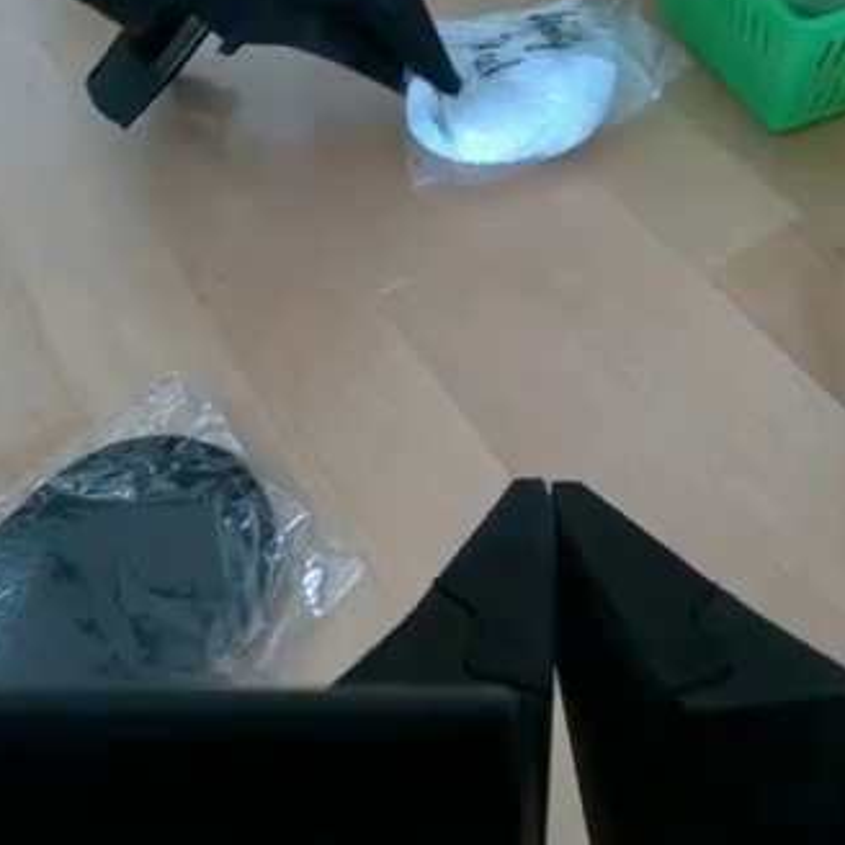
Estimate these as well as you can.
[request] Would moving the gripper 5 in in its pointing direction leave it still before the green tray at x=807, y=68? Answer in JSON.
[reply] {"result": true}
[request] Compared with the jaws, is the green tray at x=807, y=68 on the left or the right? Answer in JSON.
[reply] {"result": "right"}
